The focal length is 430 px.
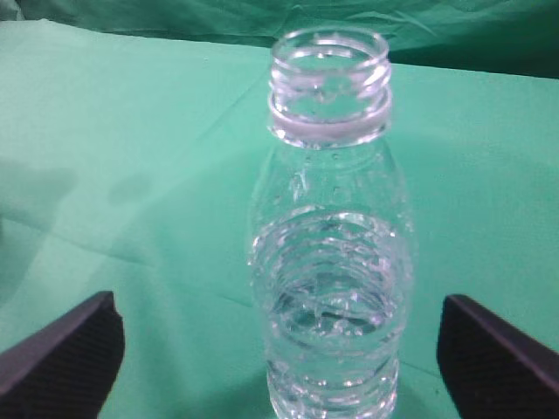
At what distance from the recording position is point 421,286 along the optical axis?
259 mm

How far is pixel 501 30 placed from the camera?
1.437ft

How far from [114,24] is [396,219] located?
0.552m

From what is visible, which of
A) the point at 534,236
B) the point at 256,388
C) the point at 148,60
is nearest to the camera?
the point at 256,388

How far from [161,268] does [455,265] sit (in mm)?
189

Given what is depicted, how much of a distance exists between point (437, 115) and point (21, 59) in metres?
0.549

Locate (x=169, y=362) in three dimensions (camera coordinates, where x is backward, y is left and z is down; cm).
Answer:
(-23.5, 6.1, 9.2)

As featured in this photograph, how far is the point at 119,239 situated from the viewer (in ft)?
1.020

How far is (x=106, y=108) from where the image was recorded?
46.1 cm

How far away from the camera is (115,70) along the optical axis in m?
0.530

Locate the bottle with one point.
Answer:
(331, 263)

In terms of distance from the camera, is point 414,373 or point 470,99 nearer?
point 414,373

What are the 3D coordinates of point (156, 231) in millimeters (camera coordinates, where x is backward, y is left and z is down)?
(-313, 91, 28)

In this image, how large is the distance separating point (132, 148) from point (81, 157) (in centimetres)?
4.6

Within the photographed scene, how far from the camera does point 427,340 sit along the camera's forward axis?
9.19 inches

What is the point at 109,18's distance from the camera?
64.4 centimetres

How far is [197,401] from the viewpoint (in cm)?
21.7

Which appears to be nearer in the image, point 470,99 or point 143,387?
point 143,387
